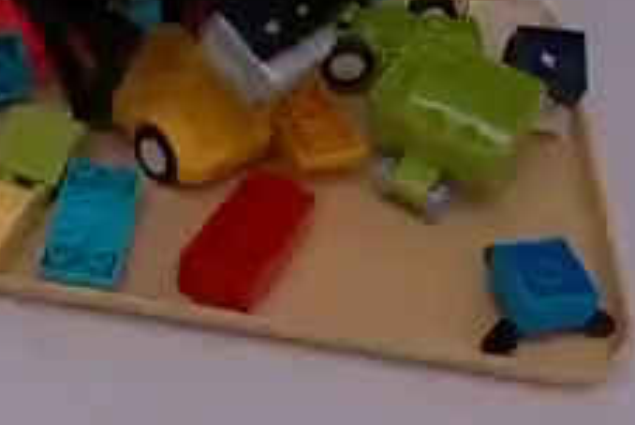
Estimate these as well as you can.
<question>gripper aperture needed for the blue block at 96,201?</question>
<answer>approximately 1.3 inches</answer>
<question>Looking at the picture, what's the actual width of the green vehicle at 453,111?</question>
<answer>approximately 2.6 inches</answer>
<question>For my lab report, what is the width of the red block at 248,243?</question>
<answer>approximately 1.4 inches</answer>
